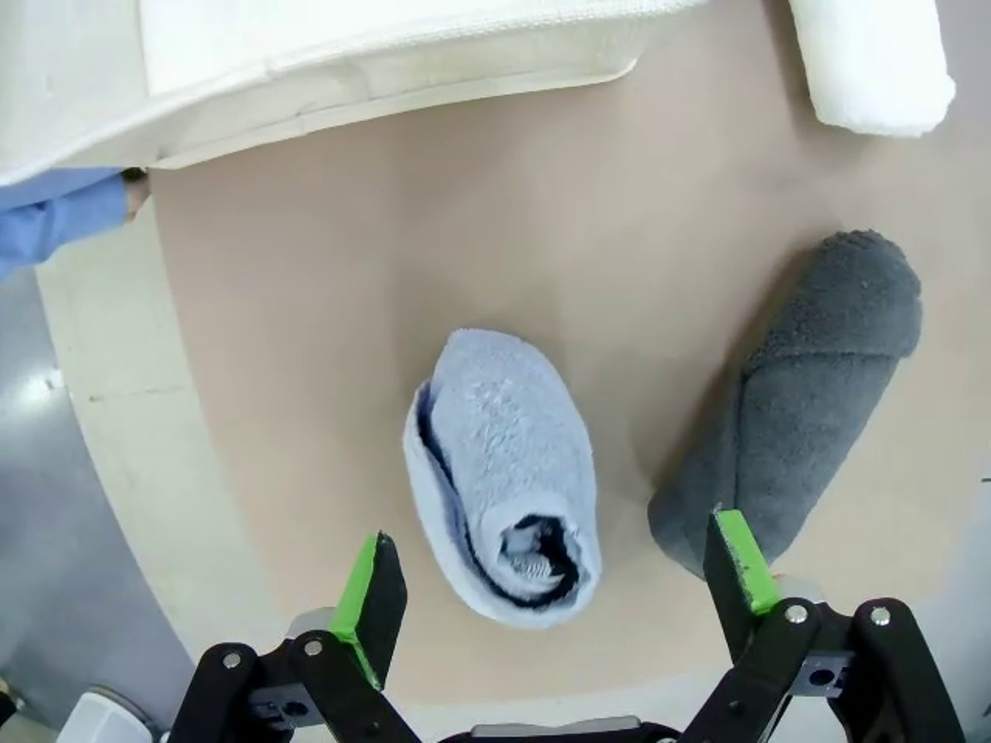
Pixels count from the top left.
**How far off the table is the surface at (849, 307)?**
6.5 cm.

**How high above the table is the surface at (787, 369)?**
5.7 cm.

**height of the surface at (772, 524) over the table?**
7.8 cm.

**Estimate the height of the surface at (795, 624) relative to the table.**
23.2 cm.

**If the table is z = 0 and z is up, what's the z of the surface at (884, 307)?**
7.2 cm.

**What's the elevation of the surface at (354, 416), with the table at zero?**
0.0 cm.

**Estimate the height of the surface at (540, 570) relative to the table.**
18.8 cm.

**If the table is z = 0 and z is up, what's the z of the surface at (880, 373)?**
7.3 cm.

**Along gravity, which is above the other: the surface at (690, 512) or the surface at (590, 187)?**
The surface at (690, 512).

